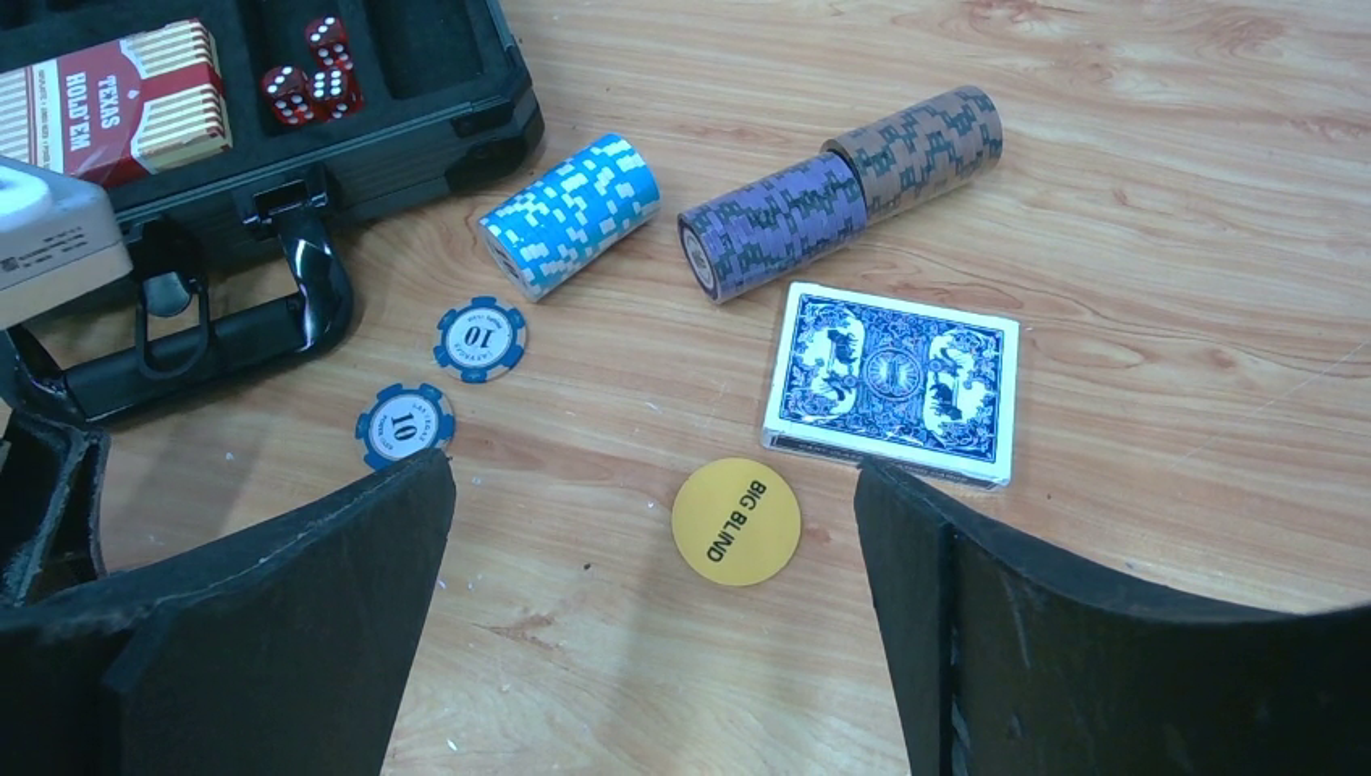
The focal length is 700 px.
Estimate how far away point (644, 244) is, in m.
0.311
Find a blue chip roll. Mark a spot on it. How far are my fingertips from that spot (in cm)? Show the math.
Where the fingertips would meet: pixel (650, 468), depth ≈ 14.9 cm
Blue chip roll: pixel (555, 227), depth ≈ 27.3 cm
Forward = object depth − fingertip depth = 27.3 − 14.9 = 12.4 cm
Right of the fingertips ≈ -4.3 cm
Down from the fingertips ≈ -8.0 cm
Distance = √(forward² + right² + down²) = √(12.4² + (-4.3)² + (-8.0)²) = 15.4 cm
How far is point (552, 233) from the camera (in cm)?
27.3
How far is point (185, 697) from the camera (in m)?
0.070
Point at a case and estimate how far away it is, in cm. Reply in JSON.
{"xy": [445, 133], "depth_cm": 28.3}
